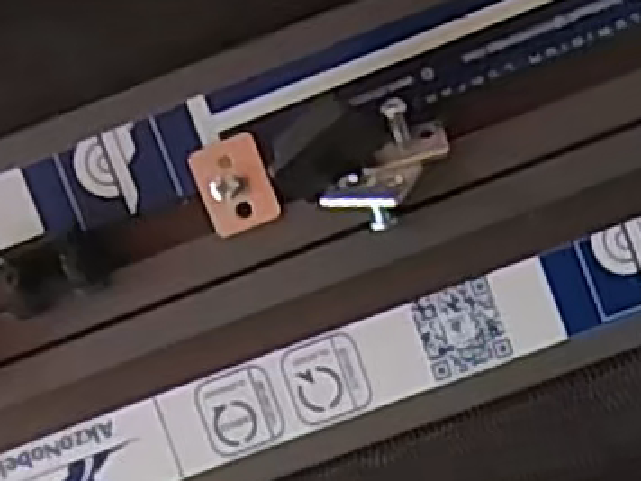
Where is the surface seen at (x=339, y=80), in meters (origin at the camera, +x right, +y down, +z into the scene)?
(0.004, -0.036, 0.252)

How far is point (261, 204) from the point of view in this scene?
256mm

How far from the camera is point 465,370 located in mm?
252

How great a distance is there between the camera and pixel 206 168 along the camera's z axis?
0.840ft

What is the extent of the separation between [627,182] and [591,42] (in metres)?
0.033

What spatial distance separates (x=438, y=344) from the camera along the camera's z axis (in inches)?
9.97

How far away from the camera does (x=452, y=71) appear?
25.0 centimetres

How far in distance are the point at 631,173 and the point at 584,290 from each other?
29mm

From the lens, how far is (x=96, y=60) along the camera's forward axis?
0.863 ft

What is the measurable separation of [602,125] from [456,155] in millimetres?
34

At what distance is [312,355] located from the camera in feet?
0.845

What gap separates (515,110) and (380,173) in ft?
0.113

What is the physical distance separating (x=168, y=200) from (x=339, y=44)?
5.4 centimetres

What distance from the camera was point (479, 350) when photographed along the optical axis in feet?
0.828

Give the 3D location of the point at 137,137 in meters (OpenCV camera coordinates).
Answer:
(-0.042, -0.024, 0.259)

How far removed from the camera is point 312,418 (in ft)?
0.845

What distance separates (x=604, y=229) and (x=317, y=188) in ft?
0.216

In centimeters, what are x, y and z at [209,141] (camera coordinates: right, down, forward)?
(-2.5, -2.3, 25.7)
